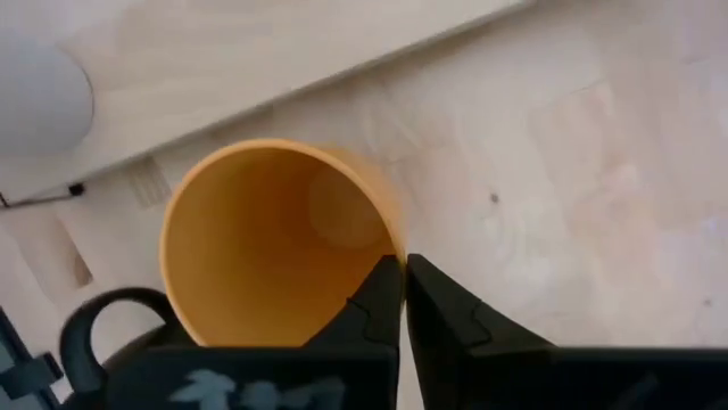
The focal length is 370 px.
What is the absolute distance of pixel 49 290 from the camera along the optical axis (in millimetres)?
291

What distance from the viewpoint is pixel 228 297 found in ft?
0.44

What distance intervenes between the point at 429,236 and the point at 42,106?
219mm

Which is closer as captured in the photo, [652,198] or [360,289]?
[360,289]

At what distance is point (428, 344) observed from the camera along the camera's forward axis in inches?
3.10

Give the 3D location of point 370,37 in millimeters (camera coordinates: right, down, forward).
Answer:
(2, -84, 180)

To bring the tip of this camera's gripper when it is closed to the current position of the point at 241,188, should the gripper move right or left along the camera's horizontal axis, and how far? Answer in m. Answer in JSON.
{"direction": "left", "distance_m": 0.058}

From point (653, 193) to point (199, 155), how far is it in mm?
291

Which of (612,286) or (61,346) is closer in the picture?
(61,346)

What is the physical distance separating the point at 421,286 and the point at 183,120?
0.17 m

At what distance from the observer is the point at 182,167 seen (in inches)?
10.02

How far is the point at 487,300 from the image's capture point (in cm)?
24.7

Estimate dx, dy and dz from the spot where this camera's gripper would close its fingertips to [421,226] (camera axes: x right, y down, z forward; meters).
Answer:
(0.026, -0.006, 0.133)

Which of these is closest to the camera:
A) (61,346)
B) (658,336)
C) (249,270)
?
(249,270)

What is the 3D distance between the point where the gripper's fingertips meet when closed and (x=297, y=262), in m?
0.08

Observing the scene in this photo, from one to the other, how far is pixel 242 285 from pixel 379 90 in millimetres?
145

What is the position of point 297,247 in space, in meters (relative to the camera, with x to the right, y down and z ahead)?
(-0.034, 0.020, 0.186)

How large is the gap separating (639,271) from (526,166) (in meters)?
0.10

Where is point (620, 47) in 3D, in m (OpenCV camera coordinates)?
(0.145, -0.091, 0.207)

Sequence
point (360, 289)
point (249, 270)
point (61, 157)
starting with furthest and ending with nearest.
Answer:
point (61, 157), point (249, 270), point (360, 289)

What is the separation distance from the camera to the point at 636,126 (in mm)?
214

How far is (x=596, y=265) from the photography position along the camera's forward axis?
0.23 meters

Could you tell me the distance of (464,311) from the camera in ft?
0.23

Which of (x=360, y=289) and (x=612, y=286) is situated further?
(x=612, y=286)

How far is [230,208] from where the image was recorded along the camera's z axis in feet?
0.46

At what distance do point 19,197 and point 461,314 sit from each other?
281 millimetres

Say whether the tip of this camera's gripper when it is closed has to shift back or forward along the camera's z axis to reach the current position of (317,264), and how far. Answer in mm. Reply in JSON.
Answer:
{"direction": "forward", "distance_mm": 73}
